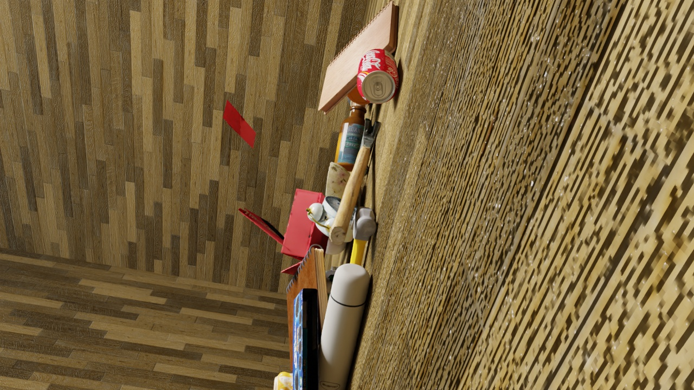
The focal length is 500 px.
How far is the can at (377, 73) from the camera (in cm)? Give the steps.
Endpoints: (377, 48), (377, 104)
Physical size ≈ 8.7 cm
Size in pixels = 104 - 48 = 56 px
Distance = focal length × physical size / size in pixels = 500 × 8.7 / 56 = 77.7 cm
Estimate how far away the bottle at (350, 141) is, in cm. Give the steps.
Endpoints: (358, 104), (344, 168)
Physical size ≈ 14.8 cm
Size in pixels = √((358 - 344)² + (168 - 104)²) = 66 px
Distance = focal length × physical size / size in pixels = 500 × 14.8 / 66 = 112.1 cm
